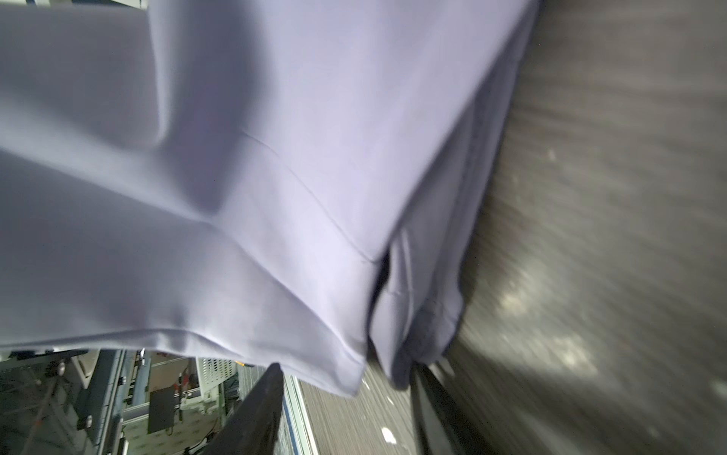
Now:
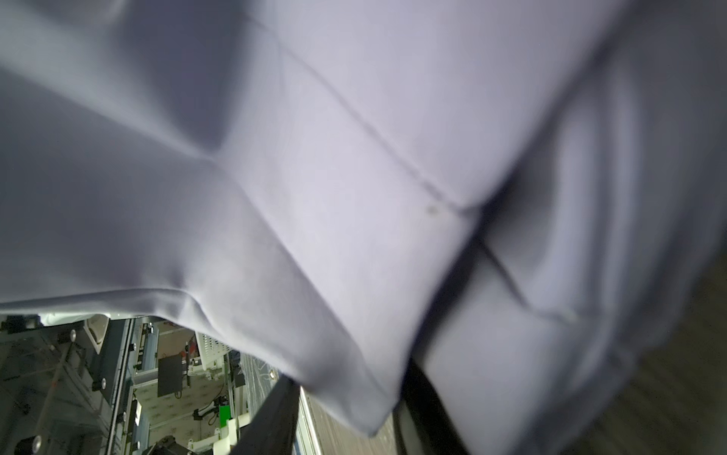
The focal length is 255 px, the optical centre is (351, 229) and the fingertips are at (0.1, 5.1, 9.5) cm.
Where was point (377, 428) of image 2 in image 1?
[357, 388]
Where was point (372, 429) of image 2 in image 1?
[354, 390]
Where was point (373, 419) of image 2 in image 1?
[353, 382]
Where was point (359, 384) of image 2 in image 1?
[341, 362]
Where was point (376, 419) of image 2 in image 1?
[355, 382]
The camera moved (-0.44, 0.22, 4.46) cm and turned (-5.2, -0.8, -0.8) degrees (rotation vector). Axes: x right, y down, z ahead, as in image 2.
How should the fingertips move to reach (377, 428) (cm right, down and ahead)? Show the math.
Same point in image 1: (357, 388)
Lens distortion: small
Without the rotation = (357, 388) rotated by (5.2, 0.8, 0.8) degrees = (358, 358)
Parallax in y = 358 − 428 = -70 px
Pixels from centre = 358 − 229 = 129 px
Depth = (focal length × move down − pixels from centre × move ahead) / parallax = (255 × 0.22 − 129 × 4.46) / (-70) = (56.1 − 575.34) / (-70) = -519.24 / (-70) = 7.4 cm
Right of the camera ≈ 0.8 cm
Down from the camera ≈ 5.4 cm
From the fingertips = (right, down, depth) − fingertips = (0.8, 5.4, 7.4) − (0.1, 5.1, 9.5) = (0.7, 0.3, -2.1) cm
Would the fingertips close on that exact spot? yes
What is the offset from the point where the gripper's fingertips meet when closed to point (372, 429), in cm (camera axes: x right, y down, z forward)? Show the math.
Same point in image 1: (354, 390)
Lens distortion: small
Without the rotation = (354, 390) rotated by (5.2, 0.8, 0.8) degrees = (355, 359)
Parallax in y = 359 − 429 = -70 px
Pixels from centre = 359 − 229 = 130 px
Depth = (focal length × move down − pixels from centre × move ahead) / parallax = (255 × 0.22 − 130 × 4.46) / (-70) = (56.1 − 579.8) / (-70) = -523.7 / (-70) = 7.5 cm
Right of the camera ≈ 0.6 cm
Down from the camera ≈ 5.5 cm
From the fingertips = (right, down, depth) − fingertips = (0.6, 5.5, 7.5) − (0.1, 5.1, 9.5) = (0.5, 0.4, -2.0) cm
Would the fingertips close on that exact spot? yes
